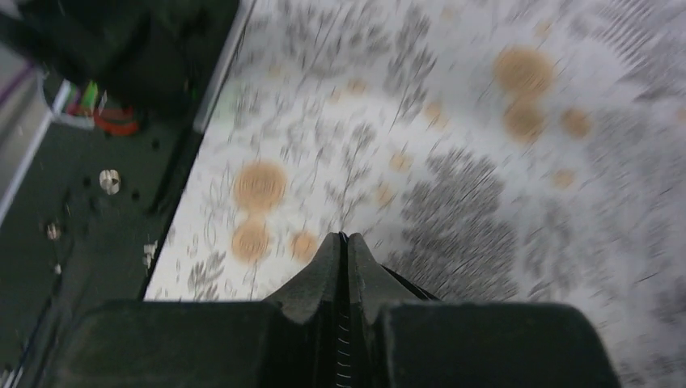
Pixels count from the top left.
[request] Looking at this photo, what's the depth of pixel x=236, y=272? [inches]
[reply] 9.7
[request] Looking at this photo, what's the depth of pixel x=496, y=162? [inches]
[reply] 10.1
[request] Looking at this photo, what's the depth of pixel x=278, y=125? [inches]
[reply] 10.6
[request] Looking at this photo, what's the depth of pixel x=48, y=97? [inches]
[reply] 11.0
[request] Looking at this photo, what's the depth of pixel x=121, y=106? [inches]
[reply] 10.4
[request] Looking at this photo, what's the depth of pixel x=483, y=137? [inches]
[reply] 10.3
